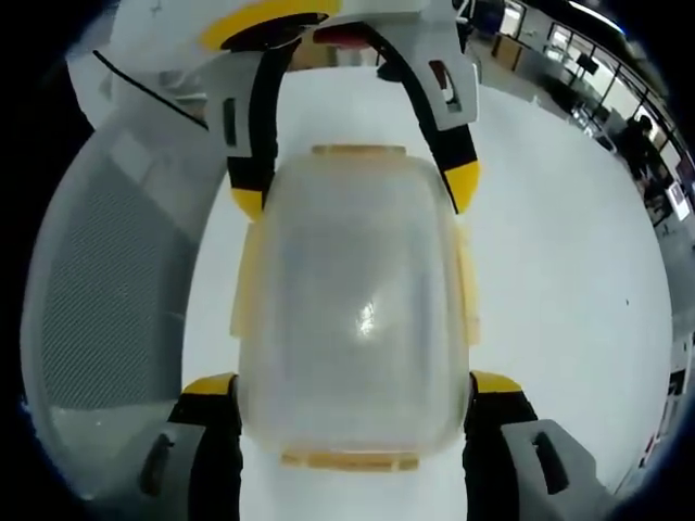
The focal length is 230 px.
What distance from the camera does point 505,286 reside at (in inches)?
6.81

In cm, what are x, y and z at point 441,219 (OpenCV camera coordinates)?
(6.5, -3.5, 15.6)

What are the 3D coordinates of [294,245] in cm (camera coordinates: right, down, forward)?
(-3.9, -1.5, 15.7)

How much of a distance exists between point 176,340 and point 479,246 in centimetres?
31.5

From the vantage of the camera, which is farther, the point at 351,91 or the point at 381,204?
the point at 351,91

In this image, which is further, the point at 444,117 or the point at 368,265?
the point at 368,265

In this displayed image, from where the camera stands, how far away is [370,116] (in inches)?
10.08

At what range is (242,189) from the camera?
11.9cm

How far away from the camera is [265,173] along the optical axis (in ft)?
0.380

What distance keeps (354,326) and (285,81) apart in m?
0.447

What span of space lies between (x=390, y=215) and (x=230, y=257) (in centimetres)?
14.4

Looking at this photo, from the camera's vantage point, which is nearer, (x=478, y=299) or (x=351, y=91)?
(x=478, y=299)

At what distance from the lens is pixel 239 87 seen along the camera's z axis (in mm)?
70

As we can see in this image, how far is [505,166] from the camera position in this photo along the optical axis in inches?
8.89

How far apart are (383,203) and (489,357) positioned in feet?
0.493

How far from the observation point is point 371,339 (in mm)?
140

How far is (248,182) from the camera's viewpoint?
11.6 cm

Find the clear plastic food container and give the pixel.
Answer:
(354,315)
